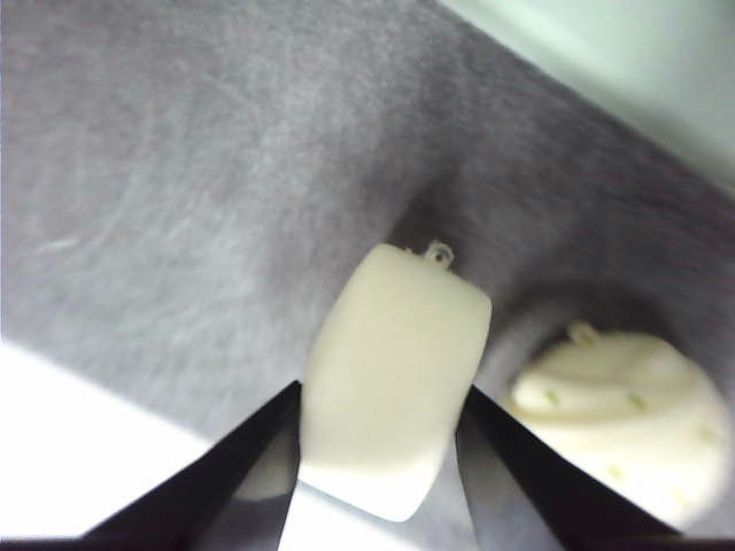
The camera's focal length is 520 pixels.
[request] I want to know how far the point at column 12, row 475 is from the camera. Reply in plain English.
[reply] Around 18.3 centimetres.
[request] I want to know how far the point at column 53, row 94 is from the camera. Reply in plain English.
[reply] Around 13.6 centimetres.
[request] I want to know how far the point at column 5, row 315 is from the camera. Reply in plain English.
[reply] Around 16.0 centimetres.
